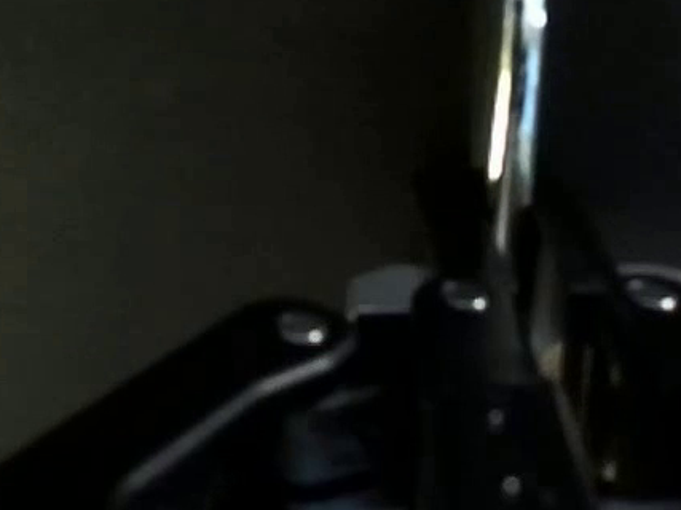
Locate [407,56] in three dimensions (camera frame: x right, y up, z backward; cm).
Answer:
(1.0, 3.0, -17.2)

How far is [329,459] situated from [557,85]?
0.073 m

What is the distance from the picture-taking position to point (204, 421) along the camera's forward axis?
0.352 feet

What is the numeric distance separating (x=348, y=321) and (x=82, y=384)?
8.6 centimetres

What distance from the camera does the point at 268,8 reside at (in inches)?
6.76

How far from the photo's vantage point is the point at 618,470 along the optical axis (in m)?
0.132

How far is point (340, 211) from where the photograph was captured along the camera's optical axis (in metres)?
0.182

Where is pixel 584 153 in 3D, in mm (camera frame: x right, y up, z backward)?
(36, 15, -174)

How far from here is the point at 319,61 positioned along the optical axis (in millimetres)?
174

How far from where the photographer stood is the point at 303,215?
0.601 feet

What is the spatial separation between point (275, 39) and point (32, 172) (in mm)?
46

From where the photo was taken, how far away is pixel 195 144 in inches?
7.13

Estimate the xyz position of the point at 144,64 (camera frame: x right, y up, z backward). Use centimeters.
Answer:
(-3.0, 2.9, -17.7)

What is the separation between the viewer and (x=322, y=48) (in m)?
0.173

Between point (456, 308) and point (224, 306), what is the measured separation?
0.070 meters

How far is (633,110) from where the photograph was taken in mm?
171
